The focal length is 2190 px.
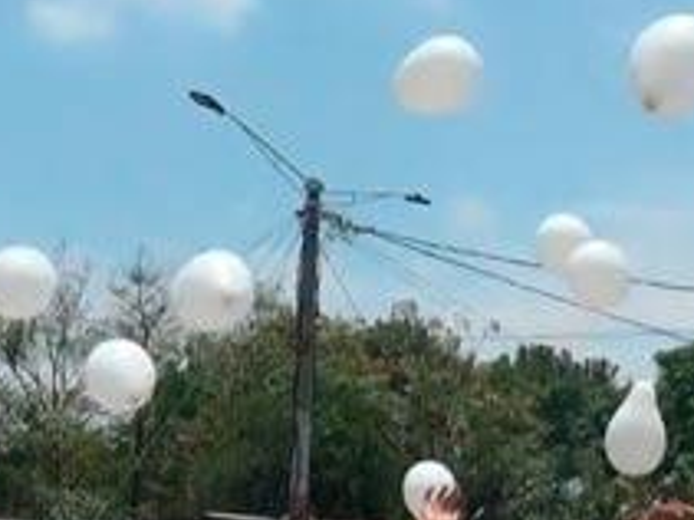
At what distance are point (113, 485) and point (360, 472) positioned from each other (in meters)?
5.83

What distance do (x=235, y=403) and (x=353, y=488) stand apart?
278cm

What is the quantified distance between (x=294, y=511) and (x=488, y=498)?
17.4m

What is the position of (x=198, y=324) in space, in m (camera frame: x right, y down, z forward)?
(-0.47, 0.20, 6.88)

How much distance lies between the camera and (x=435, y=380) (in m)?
37.9

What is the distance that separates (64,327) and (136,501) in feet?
11.5

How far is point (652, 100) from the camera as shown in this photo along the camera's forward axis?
5.92 m

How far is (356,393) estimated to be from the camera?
1432 inches

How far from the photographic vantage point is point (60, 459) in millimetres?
40335

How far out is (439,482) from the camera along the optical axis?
5614 mm

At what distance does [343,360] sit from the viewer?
125 feet

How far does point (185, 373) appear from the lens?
4023 cm

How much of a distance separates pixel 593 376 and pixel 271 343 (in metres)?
15.8

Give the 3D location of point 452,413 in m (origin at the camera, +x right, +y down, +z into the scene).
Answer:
(1.78, 2.60, 37.32)

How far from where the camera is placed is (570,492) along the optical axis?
122 ft

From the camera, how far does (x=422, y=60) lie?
6.35m

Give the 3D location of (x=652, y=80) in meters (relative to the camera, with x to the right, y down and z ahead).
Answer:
(0.81, -0.47, 5.89)
